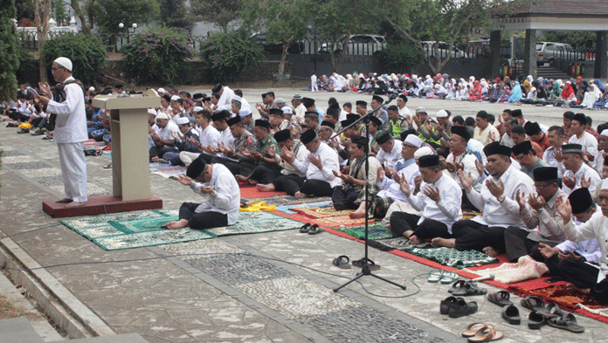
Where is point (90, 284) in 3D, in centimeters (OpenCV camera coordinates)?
(-189, 100, 579)

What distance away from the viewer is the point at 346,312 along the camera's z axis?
5.09m

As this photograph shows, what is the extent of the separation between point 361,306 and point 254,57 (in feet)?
98.8

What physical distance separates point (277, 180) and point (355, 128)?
1.60 m

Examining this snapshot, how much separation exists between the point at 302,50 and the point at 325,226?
102ft

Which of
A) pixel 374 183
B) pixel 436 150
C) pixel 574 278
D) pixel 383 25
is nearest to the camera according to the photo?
pixel 574 278

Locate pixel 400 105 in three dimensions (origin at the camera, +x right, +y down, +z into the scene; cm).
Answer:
(198, -136, 1341)

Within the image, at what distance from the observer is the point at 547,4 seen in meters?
33.7

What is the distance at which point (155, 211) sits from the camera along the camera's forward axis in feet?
28.3

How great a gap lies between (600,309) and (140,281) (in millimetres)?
3835

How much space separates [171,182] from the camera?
428 inches

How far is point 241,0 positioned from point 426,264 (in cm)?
3429

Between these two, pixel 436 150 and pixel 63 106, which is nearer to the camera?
pixel 63 106

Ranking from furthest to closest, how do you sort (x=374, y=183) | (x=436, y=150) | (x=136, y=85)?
(x=136, y=85) → (x=436, y=150) → (x=374, y=183)

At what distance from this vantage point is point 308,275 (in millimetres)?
6031

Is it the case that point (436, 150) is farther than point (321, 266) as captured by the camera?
Yes

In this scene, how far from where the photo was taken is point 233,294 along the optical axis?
549 centimetres

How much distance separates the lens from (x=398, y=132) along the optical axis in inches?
492

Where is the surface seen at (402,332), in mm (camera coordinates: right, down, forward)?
(704, 1151, 4688)

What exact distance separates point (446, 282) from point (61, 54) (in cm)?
2468

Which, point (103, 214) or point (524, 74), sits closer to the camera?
point (103, 214)

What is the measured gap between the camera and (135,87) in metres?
31.1

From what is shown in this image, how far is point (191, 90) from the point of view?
105 ft
